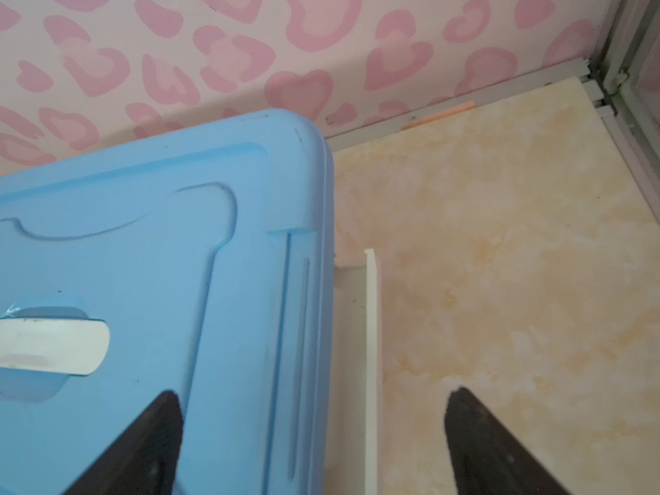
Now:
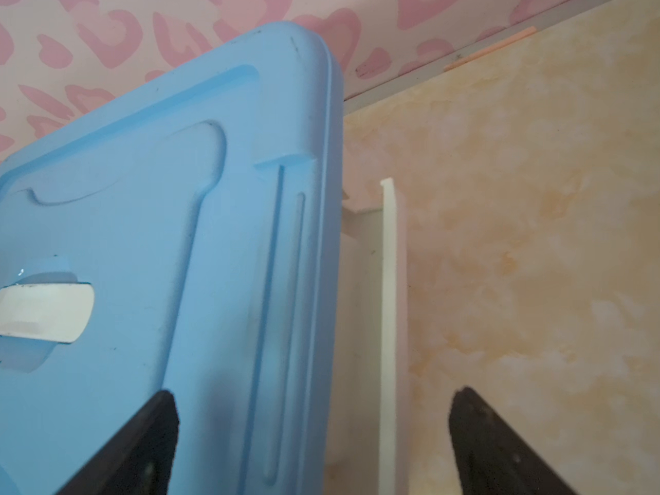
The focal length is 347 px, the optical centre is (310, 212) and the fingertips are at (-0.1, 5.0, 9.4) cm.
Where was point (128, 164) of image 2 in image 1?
[138, 212]
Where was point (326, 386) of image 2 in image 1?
[329, 411]
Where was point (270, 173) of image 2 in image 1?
[280, 239]
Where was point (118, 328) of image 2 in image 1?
[138, 363]
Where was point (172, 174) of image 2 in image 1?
[187, 229]
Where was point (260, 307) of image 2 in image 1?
[278, 350]
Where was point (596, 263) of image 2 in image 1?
[514, 302]
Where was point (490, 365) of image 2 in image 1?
[435, 384]
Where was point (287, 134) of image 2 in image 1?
[295, 210]
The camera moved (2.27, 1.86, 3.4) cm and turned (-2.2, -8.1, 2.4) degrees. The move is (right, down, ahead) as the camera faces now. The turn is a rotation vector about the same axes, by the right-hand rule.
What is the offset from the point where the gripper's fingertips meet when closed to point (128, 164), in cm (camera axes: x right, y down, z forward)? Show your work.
In image 1: (138, 212)
Lens distortion: small
Without the rotation = (138, 212) rotated by (2.2, 8.1, -2.4) degrees = (195, 205)
Disparity in x = 195 - 128 = 67 px
Pixels from centre = 195 - 310 = -115 px
Depth = (focal length · move right - pixels from centre · move ahead) / disparity = (347 · 2.27 - (-115) · 3.4) / 67 = (787.69 - (-391)) / 67 = 1178.69 / 67 = 17.6 cm
Right of the camera = (x - centre x) · depth / focal length = (128 - 310) · 17.6 / 347 = -9.2 cm
Down from the camera = (y - centre y) · depth / focal length = (164 - 212) · 17.6 / 347 = -2.4 cm
Offset = (right, down, depth) - fingertips = (-9.2, -2.4, 17.6) - (-0.1, 5.0, 9.4) = (-9.1, -7.4, 8.2) cm
Would the fingertips close on that exact spot? no
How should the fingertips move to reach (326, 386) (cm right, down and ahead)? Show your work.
In image 1: (329, 411)
Lens distortion: small
Without the rotation = (329, 411) rotated by (2.2, 8.1, -2.4) degrees = (386, 395)
Disparity in x = 386 - 326 = 60 px
Pixels from centre = 386 - 310 = 76 px
Depth = (focal length · move right - pixels from centre · move ahead) / disparity = (347 · 2.27 - 76 · 3.4) / 60 = (787.69 - 258.4) / 60 = 529.29 / 60 = 8.8 cm
Right of the camera ≈ 0.4 cm
Down from the camera ≈ 4.2 cm
Offset = (right, down, depth) - fingertips = (0.4, 4.2, 8.8) - (-0.1, 5.0, 9.4) = (0.5, -0.8, -0.6) cm
Would the fingertips close on that exact spot? maybe
